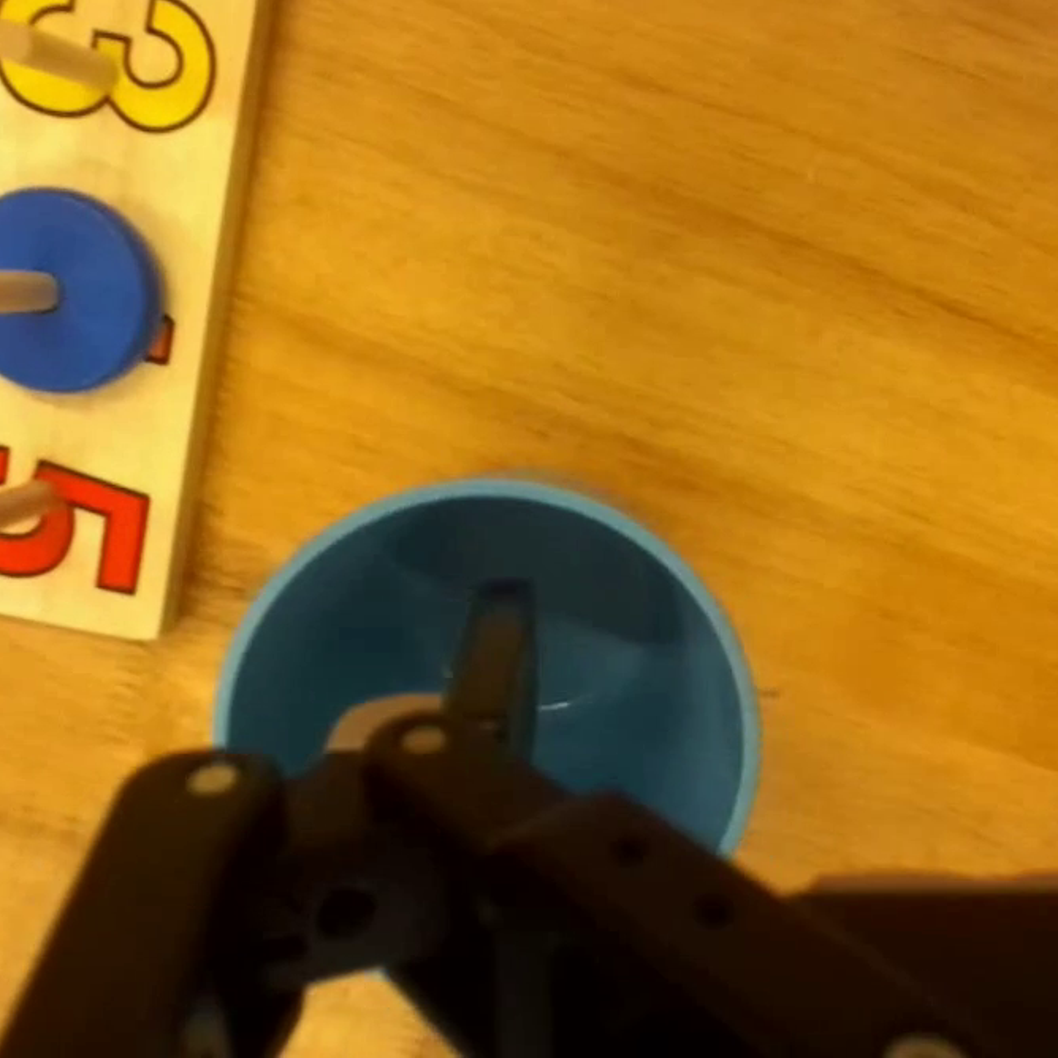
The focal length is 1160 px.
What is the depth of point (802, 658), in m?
0.26
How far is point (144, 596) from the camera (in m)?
0.24
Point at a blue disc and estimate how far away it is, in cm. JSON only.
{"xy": [87, 338], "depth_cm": 22.6}
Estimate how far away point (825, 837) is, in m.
0.26
